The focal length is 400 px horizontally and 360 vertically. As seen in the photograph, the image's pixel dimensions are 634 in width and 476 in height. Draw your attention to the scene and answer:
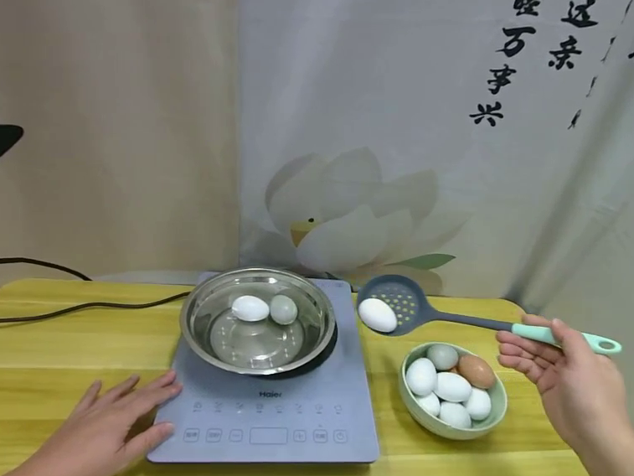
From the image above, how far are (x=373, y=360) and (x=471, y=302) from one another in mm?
295

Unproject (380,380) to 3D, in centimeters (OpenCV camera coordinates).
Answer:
(10.1, 25.0, 64.2)

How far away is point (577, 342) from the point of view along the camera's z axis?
0.399 m

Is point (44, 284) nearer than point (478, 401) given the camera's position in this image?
No

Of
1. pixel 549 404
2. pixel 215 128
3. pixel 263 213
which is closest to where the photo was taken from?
pixel 549 404

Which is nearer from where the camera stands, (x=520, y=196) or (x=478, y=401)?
(x=478, y=401)

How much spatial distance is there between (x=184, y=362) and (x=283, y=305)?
0.164m

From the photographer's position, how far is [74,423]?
1.486 ft

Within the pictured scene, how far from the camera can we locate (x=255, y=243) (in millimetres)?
710

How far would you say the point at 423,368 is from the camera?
0.584 metres

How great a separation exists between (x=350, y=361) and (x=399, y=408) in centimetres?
10.7

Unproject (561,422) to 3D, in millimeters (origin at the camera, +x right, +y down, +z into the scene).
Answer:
(238, 198, 391)

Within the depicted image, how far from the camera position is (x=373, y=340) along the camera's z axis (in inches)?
28.16

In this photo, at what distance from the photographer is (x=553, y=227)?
2.447 feet

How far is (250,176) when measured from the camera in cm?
62.1

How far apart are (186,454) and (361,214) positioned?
45.5 centimetres

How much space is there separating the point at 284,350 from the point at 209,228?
25.2cm

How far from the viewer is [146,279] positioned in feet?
2.408

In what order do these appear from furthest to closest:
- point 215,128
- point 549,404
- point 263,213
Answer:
1. point 263,213
2. point 215,128
3. point 549,404

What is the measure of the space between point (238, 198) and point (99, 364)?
1.113ft

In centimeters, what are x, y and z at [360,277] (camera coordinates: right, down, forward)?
(8.6, 8.7, 80.6)

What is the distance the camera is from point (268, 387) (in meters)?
0.556
